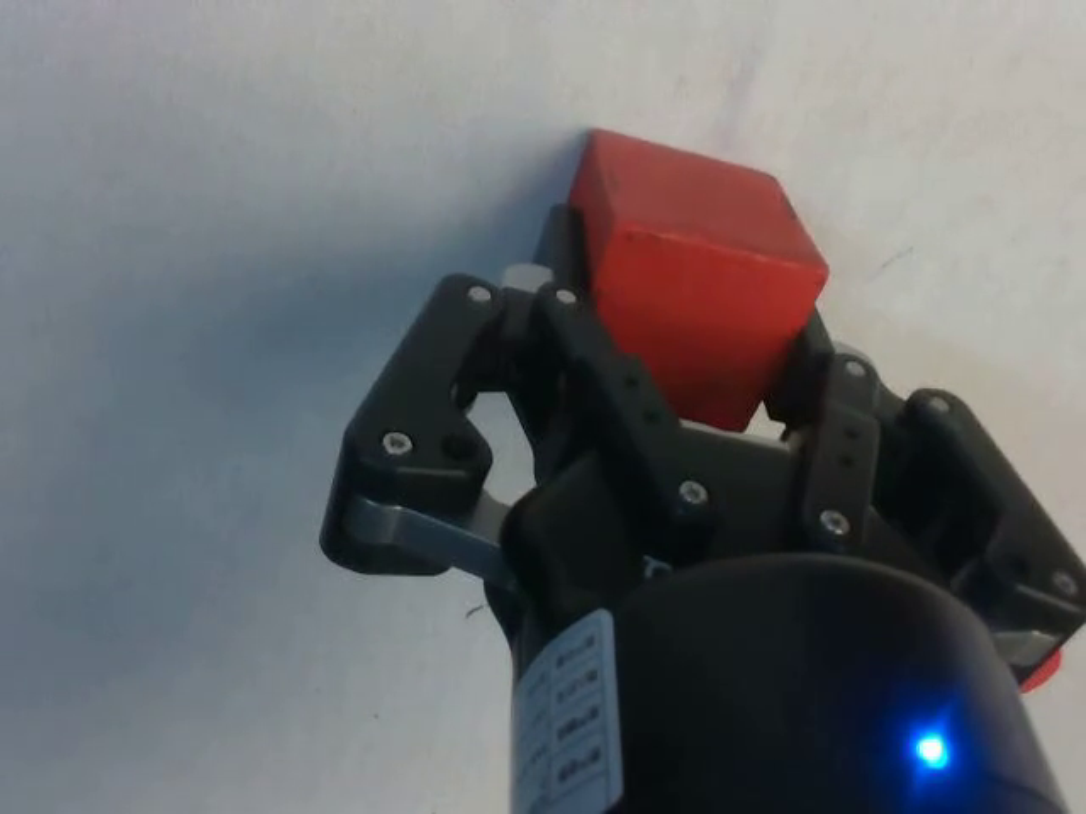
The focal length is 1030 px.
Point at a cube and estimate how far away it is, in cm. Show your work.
Pixel: (696, 289)
Edges: (585, 254), (808, 320)
Span in the image = √((808 - 585)² + (320 - 254)²) = 233 px
Physical span ≈ 5.0 cm
Depth = focal length × physical span / span in the image = 1030 × 5.0 / 233 = 22.1 cm
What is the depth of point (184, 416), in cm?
30.0
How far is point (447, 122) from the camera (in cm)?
25.2
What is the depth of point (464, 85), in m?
0.25
